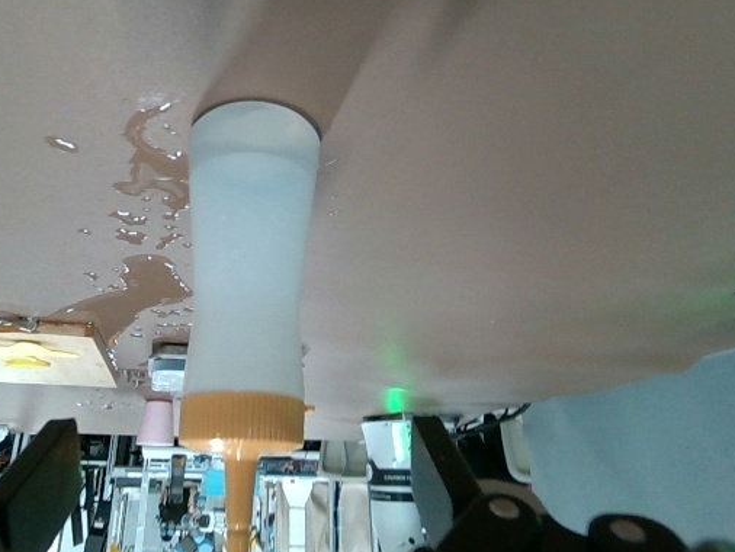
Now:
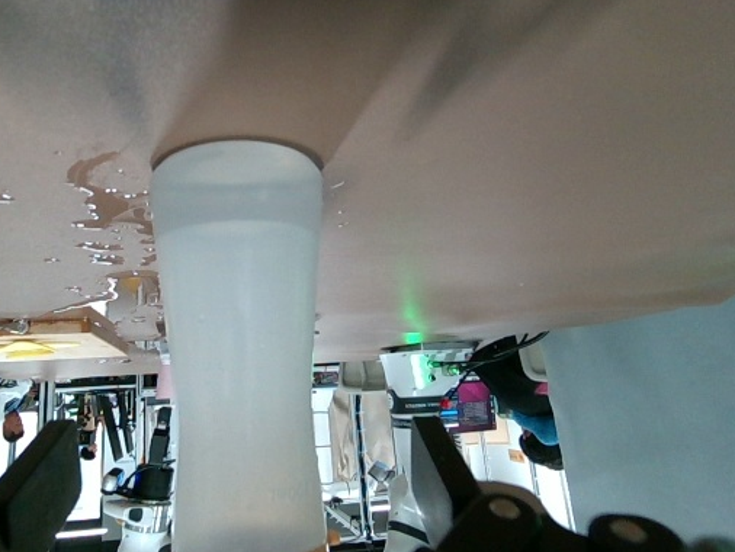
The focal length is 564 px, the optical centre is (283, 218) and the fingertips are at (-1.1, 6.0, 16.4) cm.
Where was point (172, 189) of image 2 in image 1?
[208, 136]
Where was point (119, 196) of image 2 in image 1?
[159, 156]
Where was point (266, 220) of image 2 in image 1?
[277, 158]
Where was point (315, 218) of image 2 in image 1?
[314, 170]
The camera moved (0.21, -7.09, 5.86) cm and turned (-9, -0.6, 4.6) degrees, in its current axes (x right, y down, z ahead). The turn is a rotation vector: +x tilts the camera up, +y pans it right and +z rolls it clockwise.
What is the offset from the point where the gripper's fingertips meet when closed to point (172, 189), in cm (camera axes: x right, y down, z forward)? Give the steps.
In image 1: (208, 136)
Lens distortion: small
Without the rotation = (208, 136) rotated by (9, 0.6, -4.6) degrees = (201, 49)
Disparity in y = 49 - 189 = -140 px
Pixels from centre = 49 - 218 = -169 px
Depth = (focal length × move down - pixels from centre × move ahead) / disparity = (564 × (-7.09) - (-169) × 5.86) / (-140) = (-3998.76 - (-990.34)) / (-140) = -3008.42 / (-140) = 21.5 cm
Right of the camera = (x - centre x) × depth / focal length = (172 - 283) × 21.5 / 564 = -4.2 cm
Down from the camera = (y - centre y) × depth / focal length = (189 - 218) × 21.5 / 564 = -1.1 cm
From the fingertips = (right, down, depth) - fingertips = (-4.2, -1.1, 21.5) - (-1.1, 6.0, 16.4) = (-3.1, -7.1, 5.1) cm
Between the fingers? no
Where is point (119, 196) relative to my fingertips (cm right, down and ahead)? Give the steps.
In image 1: (159, 156)
Lens distortion: small
Without the rotation = (159, 156) rotated by (9, 0.6, -4.6) degrees = (153, 75)
Disparity in y = 75 - 196 = -121 px
Pixels from centre = 75 - 218 = -143 px
Depth = (focal length × move down - pixels from centre × move ahead) / disparity = (564 × (-7.09) - (-143) × 5.86) / (-121) = (-3998.76 - (-837.98)) / (-121) = -3160.78 / (-121) = 26.1 cm
Right of the camera = (x - centre x) × depth / focal length = (119 - 283) × 26.1 / 564 = -7.6 cm
Down from the camera = (y - centre y) × depth / focal length = (196 - 218) × 26.1 / 564 = -1.0 cm
From the fingertips = (right, down, depth) - fingertips = (-7.6, -1.0, 26.1) - (-1.1, 6.0, 16.4) = (-6.5, -7.0, 9.7) cm
Between the fingers? no
